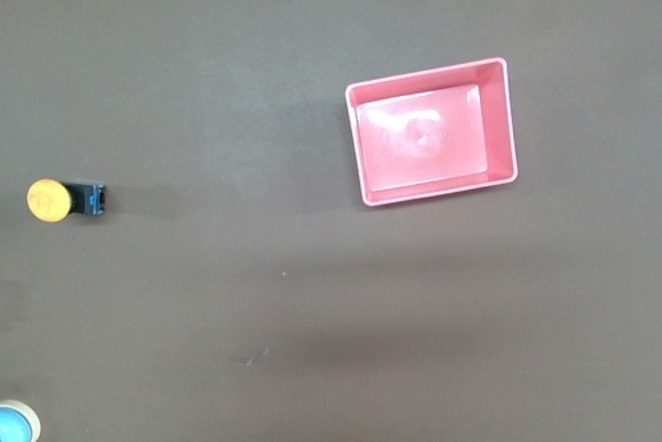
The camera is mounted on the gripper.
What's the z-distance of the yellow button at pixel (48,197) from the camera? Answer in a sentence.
It's 46.6 centimetres away.
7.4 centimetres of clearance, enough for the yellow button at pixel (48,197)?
yep
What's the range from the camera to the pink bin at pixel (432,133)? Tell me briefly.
Looks like 52.9 centimetres.
